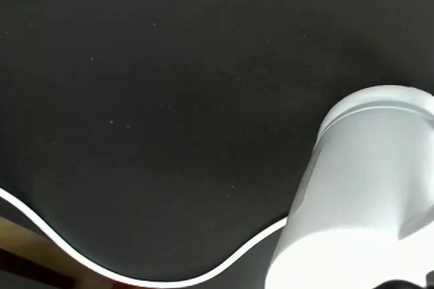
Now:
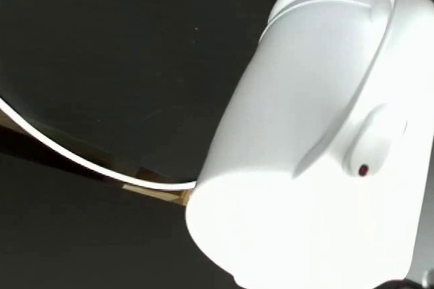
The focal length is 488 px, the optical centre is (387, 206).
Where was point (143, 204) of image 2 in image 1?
out of view
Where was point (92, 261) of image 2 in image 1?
out of view
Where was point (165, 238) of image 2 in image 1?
out of view
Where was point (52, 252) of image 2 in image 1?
out of view
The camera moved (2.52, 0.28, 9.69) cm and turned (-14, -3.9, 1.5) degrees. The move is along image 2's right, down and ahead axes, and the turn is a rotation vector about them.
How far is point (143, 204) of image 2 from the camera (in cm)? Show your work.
Match in image 1: out of view, so can't triangulate
Depth ≈ 81.5 cm
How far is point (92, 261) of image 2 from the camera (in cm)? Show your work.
Match in image 1: out of view, so can't triangulate
Depth ≈ 74.4 cm
